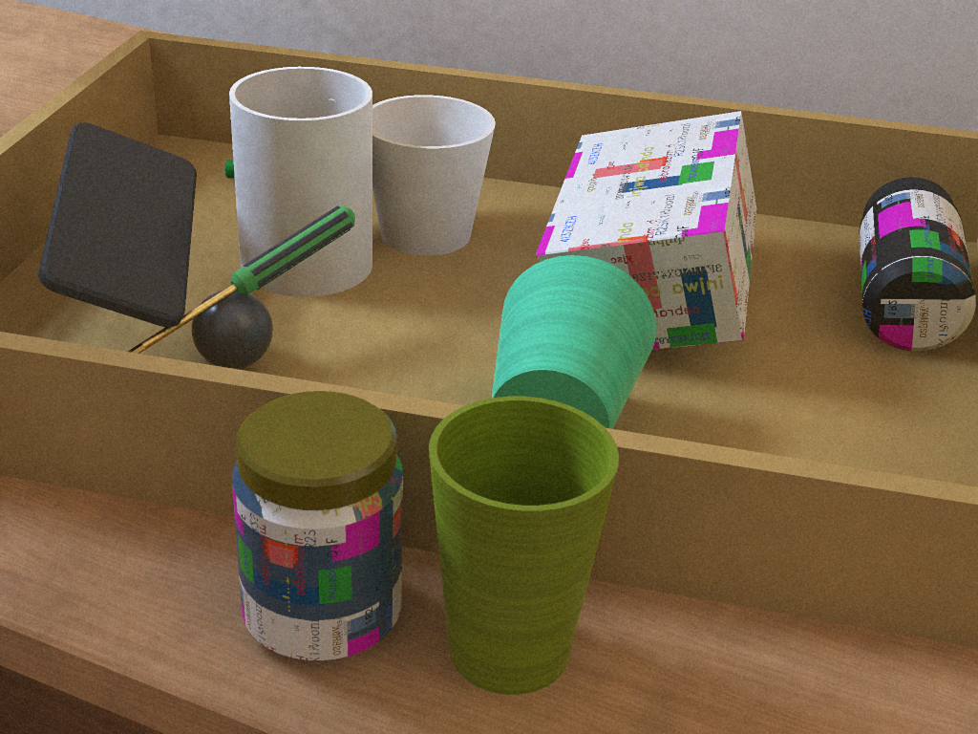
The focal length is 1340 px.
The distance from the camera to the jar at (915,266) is seven hundred thirty-eight millimetres.
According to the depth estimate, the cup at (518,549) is four hundred eighty-seven millimetres from the camera.
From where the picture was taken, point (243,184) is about seven hundred sixty-seven millimetres away.
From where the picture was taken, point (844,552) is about five hundred sixty-three millimetres away.
